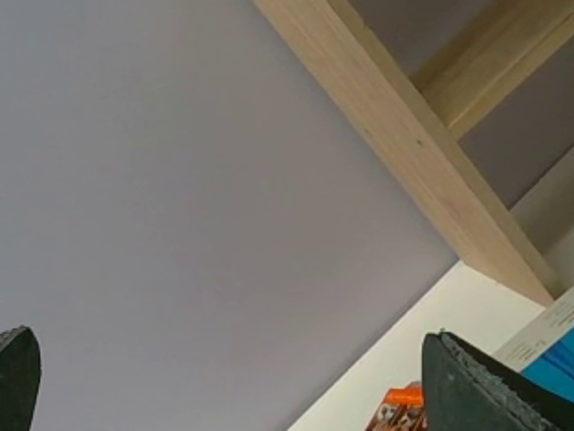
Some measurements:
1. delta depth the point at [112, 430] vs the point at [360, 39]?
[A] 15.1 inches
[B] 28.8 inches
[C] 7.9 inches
C
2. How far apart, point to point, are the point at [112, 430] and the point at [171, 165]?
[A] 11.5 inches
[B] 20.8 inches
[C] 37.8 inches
A
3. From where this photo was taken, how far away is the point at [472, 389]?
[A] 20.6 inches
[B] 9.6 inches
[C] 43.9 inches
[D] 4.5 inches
D
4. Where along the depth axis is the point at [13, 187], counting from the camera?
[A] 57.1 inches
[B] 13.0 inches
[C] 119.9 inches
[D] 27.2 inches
D
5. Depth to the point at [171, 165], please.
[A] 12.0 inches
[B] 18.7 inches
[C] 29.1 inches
C
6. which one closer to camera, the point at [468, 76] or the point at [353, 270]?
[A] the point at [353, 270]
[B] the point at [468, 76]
B
